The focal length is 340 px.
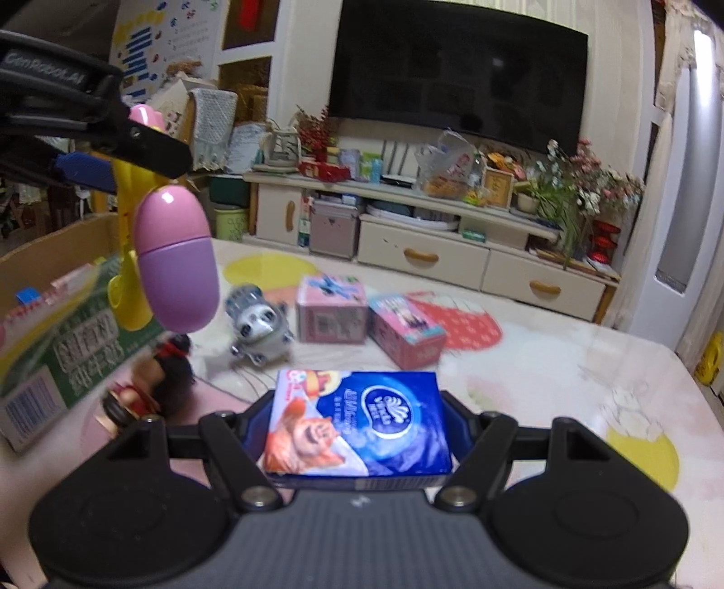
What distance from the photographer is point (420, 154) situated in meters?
1.194

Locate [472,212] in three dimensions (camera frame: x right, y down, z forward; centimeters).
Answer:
(41.9, -39.9, 118.3)

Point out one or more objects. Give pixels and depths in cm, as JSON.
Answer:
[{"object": "grey panda toy", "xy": [260, 326], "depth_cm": 27.5}, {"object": "TV cabinet", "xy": [430, 236], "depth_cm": 125.2}, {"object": "small doll", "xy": [159, 376], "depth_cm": 19.9}, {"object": "table", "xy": [566, 363], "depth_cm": 34.1}, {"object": "blue tissue pack", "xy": [362, 422], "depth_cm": 10.8}]

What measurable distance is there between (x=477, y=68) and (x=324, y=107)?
0.746 m

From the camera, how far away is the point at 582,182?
1.101 meters

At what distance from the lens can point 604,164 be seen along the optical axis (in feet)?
3.626

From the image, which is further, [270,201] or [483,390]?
[270,201]

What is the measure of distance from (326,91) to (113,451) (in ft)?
5.637

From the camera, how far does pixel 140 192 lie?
0.133 metres

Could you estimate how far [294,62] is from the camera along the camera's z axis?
1317 millimetres

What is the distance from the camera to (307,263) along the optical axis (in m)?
0.503

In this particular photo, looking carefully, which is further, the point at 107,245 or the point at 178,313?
the point at 107,245

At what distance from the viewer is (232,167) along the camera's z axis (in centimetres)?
152.9

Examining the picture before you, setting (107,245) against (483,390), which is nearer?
(483,390)

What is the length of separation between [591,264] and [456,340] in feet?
3.867

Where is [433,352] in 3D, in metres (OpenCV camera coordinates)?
(0.066, 0.031, 0.307)

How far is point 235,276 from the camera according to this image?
45.0 centimetres

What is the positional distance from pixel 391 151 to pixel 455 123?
1.092 ft
